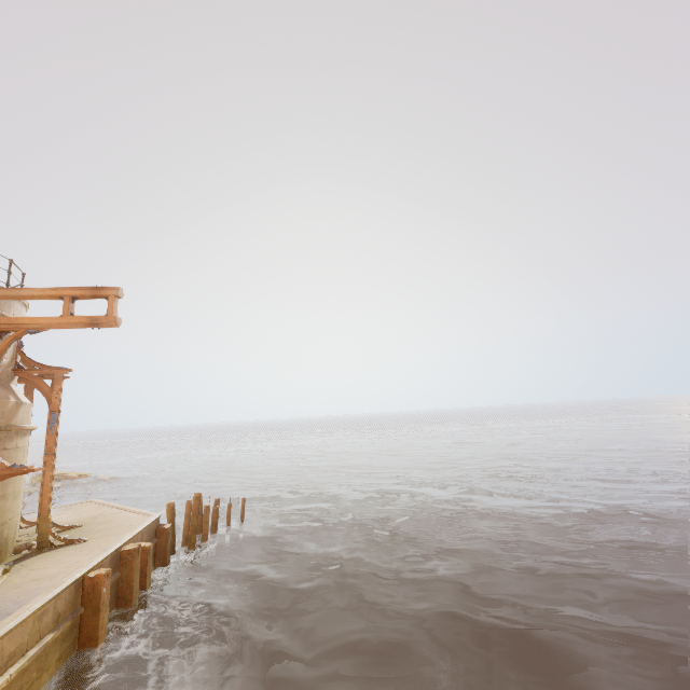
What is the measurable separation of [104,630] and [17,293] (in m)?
8.02

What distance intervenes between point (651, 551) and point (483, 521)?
627 centimetres

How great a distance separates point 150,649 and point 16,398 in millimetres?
7453

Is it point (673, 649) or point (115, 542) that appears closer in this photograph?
point (673, 649)

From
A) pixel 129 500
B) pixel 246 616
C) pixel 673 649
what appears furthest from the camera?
pixel 129 500

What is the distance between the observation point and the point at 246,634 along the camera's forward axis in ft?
30.0

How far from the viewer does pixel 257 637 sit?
354 inches

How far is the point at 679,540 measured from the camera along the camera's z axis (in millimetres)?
13305

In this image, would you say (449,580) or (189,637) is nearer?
(189,637)

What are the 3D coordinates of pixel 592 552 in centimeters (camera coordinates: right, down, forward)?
(914, 767, 1275)

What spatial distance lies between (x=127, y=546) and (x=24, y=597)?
2.90 meters

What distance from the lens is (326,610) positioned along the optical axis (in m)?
10.0

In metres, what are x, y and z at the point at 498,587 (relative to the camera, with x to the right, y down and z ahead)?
(4.79, 7.54, 10.75)

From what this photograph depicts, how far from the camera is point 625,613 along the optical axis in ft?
29.6

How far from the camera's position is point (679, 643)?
7.86m

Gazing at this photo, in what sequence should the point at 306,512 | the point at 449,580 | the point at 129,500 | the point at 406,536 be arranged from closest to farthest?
the point at 449,580 → the point at 406,536 → the point at 306,512 → the point at 129,500

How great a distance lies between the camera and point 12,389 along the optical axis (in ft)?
31.1

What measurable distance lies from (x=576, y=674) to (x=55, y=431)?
46.5ft

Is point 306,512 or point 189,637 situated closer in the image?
point 189,637

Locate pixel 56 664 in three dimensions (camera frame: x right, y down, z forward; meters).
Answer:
(-5.71, 6.33, 6.83)

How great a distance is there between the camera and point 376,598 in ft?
34.4

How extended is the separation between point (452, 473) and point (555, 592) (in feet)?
64.4

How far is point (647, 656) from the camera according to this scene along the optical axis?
24.7ft
